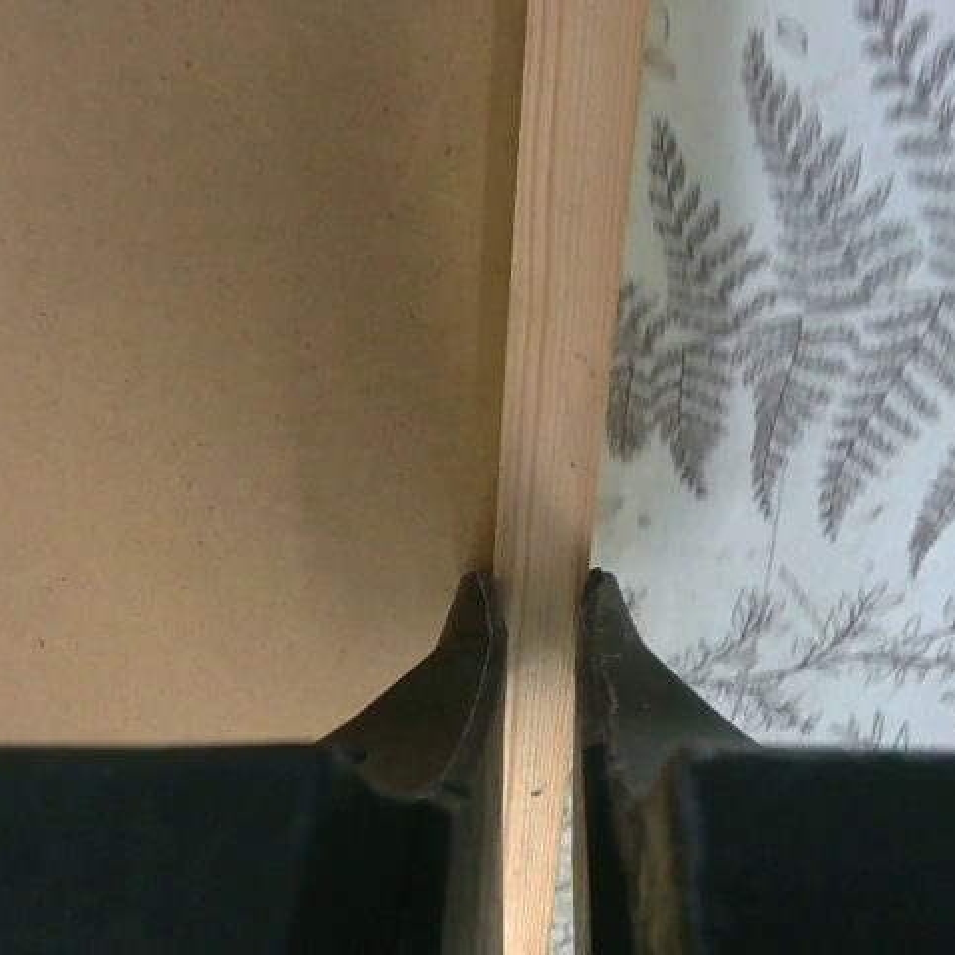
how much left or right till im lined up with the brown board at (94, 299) Close to 7.2 cm to the left.
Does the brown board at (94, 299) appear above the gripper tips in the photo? Yes.
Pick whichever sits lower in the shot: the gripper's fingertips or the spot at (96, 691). The spot at (96, 691) is lower in the shot.
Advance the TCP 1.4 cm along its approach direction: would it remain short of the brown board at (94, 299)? yes
